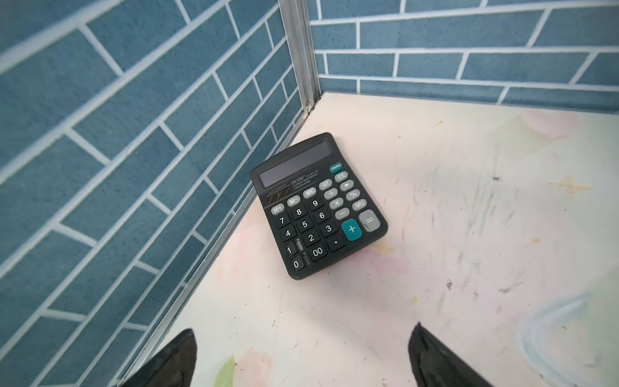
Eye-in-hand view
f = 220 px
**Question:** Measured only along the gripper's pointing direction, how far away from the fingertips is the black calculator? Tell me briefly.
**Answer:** 6.1in forward.

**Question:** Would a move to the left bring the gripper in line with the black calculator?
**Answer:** No

